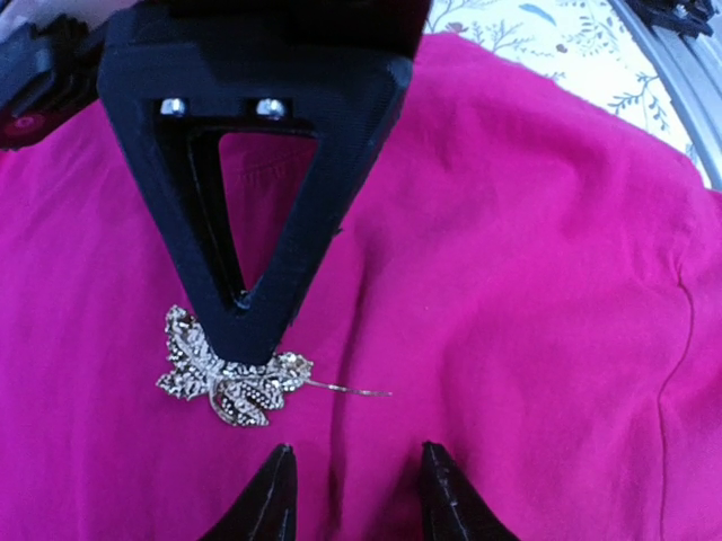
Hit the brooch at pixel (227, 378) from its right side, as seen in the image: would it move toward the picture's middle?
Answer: No.
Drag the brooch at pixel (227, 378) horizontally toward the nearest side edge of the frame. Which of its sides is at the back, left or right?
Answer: Right.
